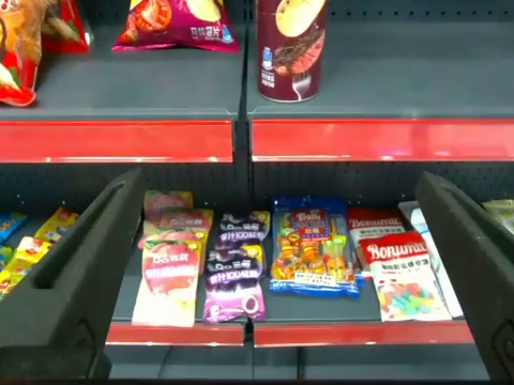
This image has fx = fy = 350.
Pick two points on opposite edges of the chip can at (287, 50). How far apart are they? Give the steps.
Physical size ≈ 6.2 cm
Edge pixels: (257, 50), (321, 50)
Apparent size = 321 - 257 = 64 px
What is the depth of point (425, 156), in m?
0.336
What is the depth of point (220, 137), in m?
0.333
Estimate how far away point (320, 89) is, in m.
0.364
